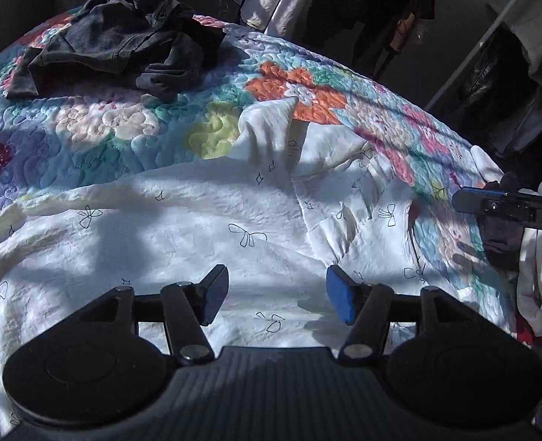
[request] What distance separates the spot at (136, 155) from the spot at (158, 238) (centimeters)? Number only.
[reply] 10.1
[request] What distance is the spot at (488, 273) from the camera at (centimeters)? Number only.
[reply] 40.3
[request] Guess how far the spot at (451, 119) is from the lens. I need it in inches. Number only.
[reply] 33.5
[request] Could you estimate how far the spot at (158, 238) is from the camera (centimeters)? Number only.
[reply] 24.1
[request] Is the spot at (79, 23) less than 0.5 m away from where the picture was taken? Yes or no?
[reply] yes
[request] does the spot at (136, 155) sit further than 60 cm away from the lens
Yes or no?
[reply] no
